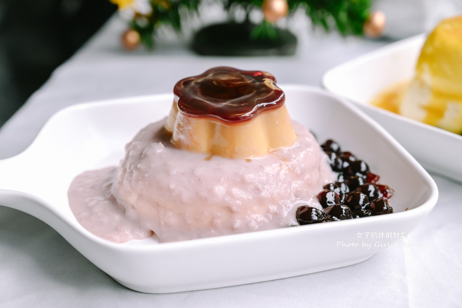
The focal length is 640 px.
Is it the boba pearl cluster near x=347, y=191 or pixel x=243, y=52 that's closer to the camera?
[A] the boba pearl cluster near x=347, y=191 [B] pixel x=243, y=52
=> A
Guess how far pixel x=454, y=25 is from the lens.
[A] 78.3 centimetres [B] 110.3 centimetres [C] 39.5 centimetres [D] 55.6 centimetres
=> C
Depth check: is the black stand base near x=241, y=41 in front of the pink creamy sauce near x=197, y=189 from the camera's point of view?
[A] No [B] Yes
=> A
